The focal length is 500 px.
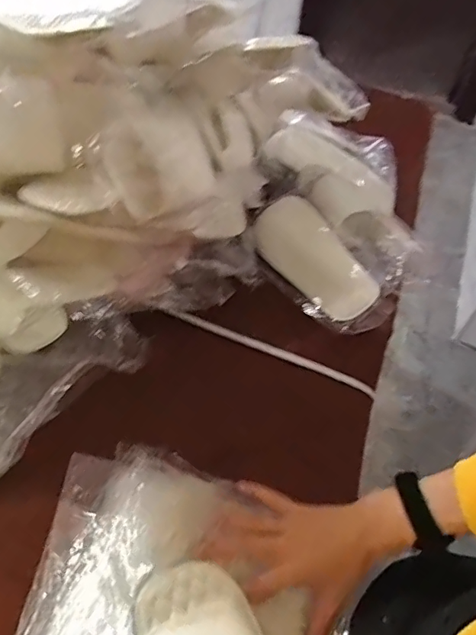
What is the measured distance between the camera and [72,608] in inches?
17.95

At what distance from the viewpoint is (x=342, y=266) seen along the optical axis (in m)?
0.705

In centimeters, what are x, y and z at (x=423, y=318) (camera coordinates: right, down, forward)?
(62.2, 0.4, 168.3)

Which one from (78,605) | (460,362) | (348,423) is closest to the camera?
(78,605)

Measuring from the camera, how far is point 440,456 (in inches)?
56.87

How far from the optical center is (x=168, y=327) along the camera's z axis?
661 mm

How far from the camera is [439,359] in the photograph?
163.1 cm

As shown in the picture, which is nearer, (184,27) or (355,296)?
(184,27)

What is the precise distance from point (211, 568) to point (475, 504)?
9.77 inches

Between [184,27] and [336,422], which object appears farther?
[336,422]

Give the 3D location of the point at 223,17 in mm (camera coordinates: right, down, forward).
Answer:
(-16, -314, 526)

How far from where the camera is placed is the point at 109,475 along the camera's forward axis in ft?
1.666

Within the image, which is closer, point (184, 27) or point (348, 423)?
point (184, 27)

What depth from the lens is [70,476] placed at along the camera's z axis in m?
0.497

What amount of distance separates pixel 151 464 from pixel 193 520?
70mm

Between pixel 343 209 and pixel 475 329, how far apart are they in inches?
42.86

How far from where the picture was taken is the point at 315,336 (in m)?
0.677

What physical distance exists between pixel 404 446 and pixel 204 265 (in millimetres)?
1048

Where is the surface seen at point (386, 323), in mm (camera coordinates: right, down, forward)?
(206, 9, 699)

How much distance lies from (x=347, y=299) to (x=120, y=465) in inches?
14.53

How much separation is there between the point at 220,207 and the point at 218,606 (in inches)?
19.56

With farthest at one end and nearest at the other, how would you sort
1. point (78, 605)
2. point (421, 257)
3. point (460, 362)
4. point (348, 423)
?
point (421, 257)
point (460, 362)
point (348, 423)
point (78, 605)

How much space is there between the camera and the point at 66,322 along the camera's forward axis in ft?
1.936
